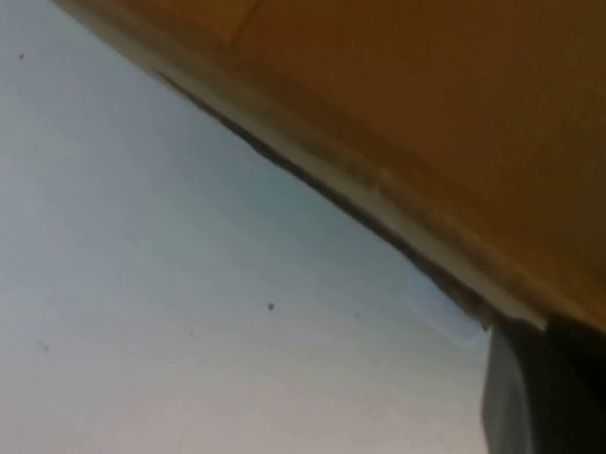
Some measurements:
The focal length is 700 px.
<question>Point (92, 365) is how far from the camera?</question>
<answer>38.8cm</answer>
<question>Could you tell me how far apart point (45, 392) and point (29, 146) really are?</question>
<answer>16.2cm</answer>
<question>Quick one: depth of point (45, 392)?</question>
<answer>38.5cm</answer>
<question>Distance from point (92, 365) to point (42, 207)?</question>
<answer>10.9cm</answer>
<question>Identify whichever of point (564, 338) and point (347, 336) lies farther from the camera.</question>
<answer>Point (347, 336)</answer>
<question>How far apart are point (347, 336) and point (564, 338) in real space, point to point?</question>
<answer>27.5cm</answer>
